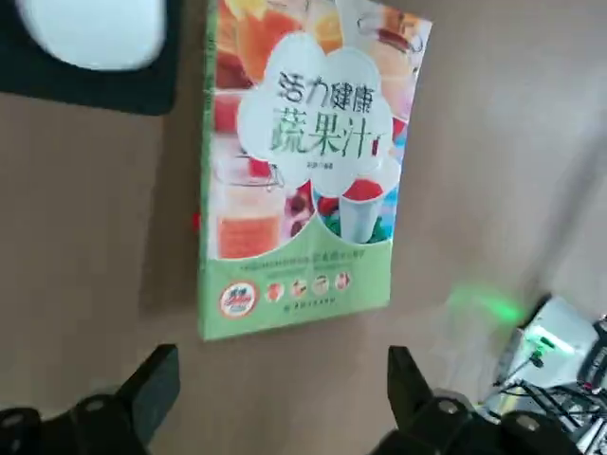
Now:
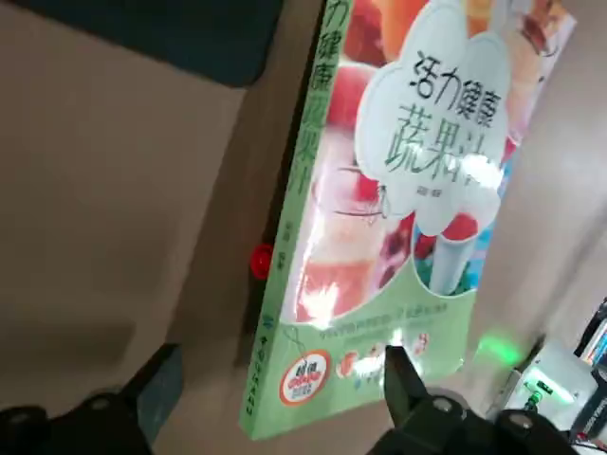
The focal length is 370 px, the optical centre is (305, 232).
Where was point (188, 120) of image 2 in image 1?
[129, 139]
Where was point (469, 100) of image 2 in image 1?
[342, 97]
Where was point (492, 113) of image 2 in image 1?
[369, 102]
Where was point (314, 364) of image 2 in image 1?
[244, 290]
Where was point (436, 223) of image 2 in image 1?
[334, 187]
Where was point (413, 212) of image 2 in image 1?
[308, 181]
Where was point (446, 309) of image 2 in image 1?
[363, 254]
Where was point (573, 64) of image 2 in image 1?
[470, 48]
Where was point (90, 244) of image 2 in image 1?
[83, 215]
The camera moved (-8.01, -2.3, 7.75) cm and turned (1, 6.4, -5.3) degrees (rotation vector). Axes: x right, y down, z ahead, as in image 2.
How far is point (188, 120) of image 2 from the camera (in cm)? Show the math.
In image 1: (129, 139)
Lens distortion: small
Without the rotation = (129, 139) rotated by (-1, -6.4, 5.3) degrees = (86, 122)
Parallax in x = 86 - 188 = -102 px
Pixels from centre = 86 - 305 = -219 px
Depth = (focal length * move right - pixels from centre * move ahead) / parallax = (370 * (-8.01) - (-219) * 7.75) / (-102) = (-2963.7 - (-1697.25)) / (-102) = -1266.45 / (-102) = 12.4 cm
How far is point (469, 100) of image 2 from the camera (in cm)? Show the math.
In image 1: (342, 97)
Lens distortion: small
Without the rotation = (342, 97) rotated by (-1, -6.4, 5.3) degrees = (312, 107)
Parallax in x = 312 - 469 = -157 px
Pixels from centre = 312 - 305 = 7 px
Depth = (focal length * move right - pixels from centre * move ahead) / parallax = (370 * (-8.01) - 7 * 7.75) / (-157) = (-2963.7 - 54.25) / (-157) = -3017.95 / (-157) = 19.2 cm
